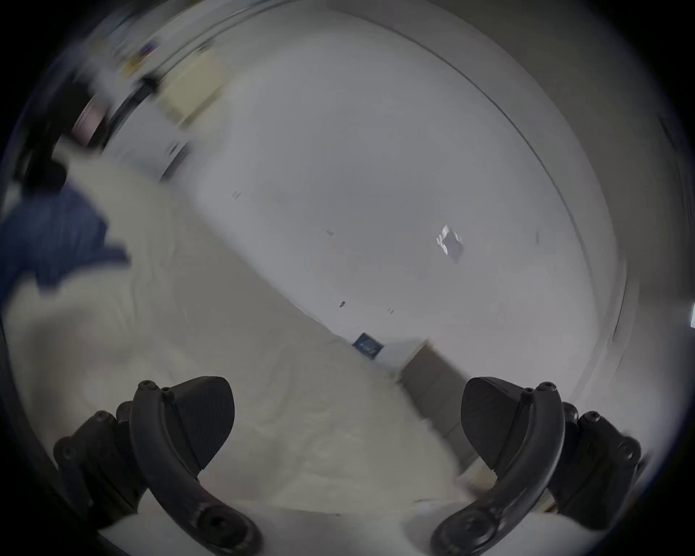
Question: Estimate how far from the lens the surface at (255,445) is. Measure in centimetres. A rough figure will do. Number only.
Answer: 25

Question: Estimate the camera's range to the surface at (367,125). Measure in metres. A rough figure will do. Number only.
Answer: 1.17

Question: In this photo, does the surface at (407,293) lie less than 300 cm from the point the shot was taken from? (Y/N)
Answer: Y.

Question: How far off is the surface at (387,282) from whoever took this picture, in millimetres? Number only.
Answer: 1262

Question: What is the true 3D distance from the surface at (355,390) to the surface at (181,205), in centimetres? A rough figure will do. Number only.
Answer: 143

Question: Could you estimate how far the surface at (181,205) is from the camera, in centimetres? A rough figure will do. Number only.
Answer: 98

